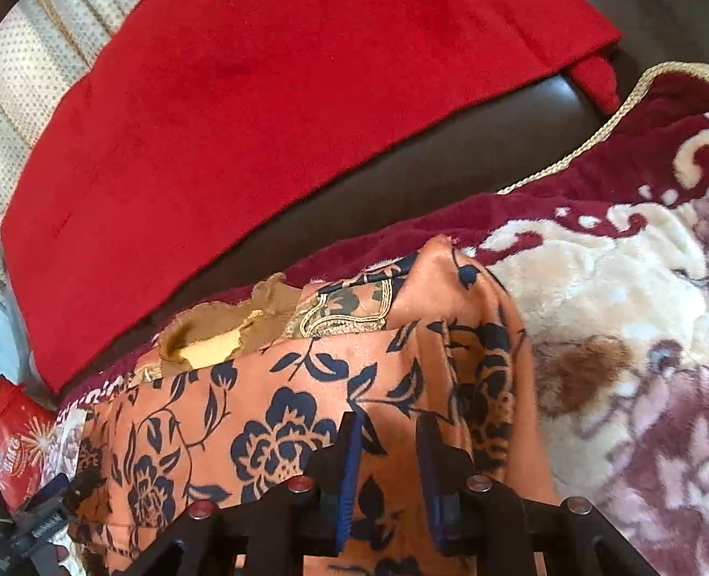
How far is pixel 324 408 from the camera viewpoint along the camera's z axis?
6.35 inches

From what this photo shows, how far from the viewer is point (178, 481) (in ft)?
0.557

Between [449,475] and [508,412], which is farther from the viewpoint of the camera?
[508,412]

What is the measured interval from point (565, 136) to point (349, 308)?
27.6 centimetres

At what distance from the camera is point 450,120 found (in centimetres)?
28.1

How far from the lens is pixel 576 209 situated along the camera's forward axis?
0.227m

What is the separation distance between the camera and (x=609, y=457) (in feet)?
0.336

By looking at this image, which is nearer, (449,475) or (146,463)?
(449,475)

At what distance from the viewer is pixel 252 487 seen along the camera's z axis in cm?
15.3

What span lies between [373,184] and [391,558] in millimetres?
297

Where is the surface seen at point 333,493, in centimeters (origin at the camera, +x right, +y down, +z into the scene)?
(-0.6, 5.2, 7.4)

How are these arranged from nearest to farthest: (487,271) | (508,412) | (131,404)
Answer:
(508,412) → (487,271) → (131,404)

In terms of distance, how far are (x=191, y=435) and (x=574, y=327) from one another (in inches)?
9.79

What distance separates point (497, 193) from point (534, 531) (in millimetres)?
289

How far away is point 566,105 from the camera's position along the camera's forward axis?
0.815 feet

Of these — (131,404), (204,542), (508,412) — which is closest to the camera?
(204,542)

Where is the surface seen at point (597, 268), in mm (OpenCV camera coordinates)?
(160, -19, 179)

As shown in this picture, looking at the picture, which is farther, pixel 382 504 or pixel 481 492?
pixel 382 504

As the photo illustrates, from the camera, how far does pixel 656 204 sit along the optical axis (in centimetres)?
19.2

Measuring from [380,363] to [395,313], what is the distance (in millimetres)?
31

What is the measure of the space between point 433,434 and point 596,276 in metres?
0.162

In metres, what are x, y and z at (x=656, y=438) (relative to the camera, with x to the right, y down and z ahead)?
(0.142, 0.065, 0.096)

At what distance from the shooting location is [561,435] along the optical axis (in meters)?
0.121
